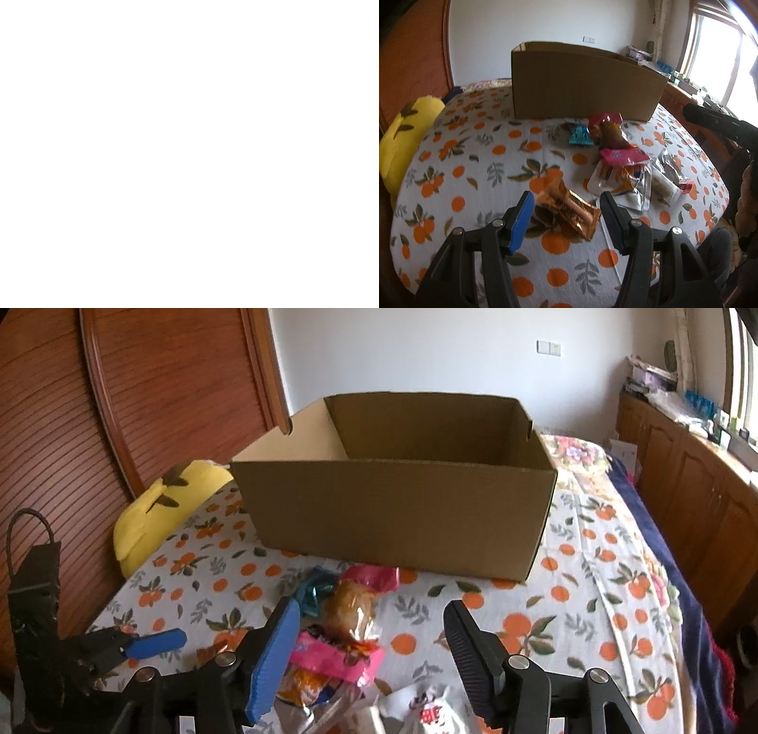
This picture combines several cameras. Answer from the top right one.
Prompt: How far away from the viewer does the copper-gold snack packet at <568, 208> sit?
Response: 127 mm

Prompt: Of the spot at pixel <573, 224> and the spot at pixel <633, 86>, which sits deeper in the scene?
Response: The spot at pixel <633, 86>

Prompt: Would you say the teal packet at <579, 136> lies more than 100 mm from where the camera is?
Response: Yes

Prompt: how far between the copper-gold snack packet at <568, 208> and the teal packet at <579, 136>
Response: 111 mm

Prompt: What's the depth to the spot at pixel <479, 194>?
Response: 139 mm

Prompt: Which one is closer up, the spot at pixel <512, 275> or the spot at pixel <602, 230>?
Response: The spot at pixel <512, 275>

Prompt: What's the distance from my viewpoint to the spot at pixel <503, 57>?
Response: 1414 mm

